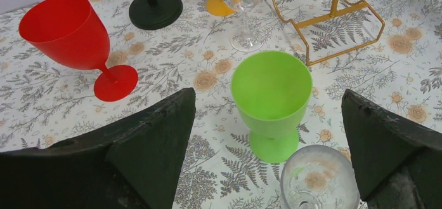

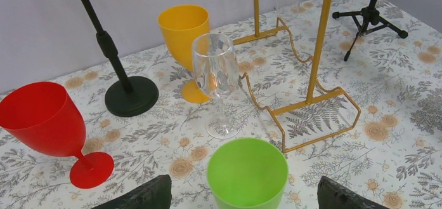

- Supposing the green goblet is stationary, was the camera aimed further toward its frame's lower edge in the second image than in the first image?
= no
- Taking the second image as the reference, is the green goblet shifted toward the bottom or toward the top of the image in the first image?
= toward the top
